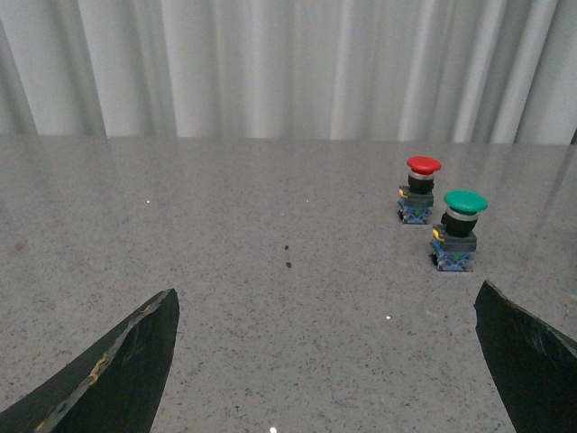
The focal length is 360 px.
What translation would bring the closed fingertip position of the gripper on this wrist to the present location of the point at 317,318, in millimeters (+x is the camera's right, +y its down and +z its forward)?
(16, 59, 197)

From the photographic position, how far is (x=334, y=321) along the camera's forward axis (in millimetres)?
297

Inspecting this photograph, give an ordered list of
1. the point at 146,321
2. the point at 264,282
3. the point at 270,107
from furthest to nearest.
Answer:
1. the point at 270,107
2. the point at 264,282
3. the point at 146,321

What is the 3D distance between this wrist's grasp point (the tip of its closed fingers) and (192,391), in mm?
181

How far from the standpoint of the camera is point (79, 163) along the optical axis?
61.9 cm

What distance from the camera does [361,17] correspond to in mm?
640

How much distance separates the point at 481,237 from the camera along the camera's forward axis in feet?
1.351

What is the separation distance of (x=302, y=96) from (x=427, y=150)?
268 millimetres

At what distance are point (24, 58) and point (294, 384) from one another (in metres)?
0.779

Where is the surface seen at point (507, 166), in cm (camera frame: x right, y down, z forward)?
(37.8, -9.5, 61.6)

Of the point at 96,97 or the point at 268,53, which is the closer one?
the point at 268,53

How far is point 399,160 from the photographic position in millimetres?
642

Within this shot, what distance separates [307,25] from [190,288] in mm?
549

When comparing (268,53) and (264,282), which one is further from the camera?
(268,53)

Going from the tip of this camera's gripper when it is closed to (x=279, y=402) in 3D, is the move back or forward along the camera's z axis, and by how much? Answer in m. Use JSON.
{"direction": "forward", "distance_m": 0.131}

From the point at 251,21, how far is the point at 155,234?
44.2 cm

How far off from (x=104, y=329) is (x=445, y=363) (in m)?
0.265

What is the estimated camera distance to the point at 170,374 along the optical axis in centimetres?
25.1

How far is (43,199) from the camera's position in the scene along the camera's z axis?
1.624 feet

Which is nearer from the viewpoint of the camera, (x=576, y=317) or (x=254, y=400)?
(x=254, y=400)

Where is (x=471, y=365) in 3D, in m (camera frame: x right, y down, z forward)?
(0.133, 0.104, 0.258)

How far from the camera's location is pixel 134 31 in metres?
0.674

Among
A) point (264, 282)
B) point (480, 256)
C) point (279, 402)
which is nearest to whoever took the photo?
point (279, 402)

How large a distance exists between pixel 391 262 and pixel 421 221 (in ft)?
0.315

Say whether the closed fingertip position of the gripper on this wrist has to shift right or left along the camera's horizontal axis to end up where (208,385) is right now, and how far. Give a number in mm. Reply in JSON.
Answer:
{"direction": "left", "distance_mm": 63}

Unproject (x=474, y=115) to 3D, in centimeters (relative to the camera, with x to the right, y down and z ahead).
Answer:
(36.7, -21.0, 70.4)

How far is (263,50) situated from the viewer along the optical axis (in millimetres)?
663
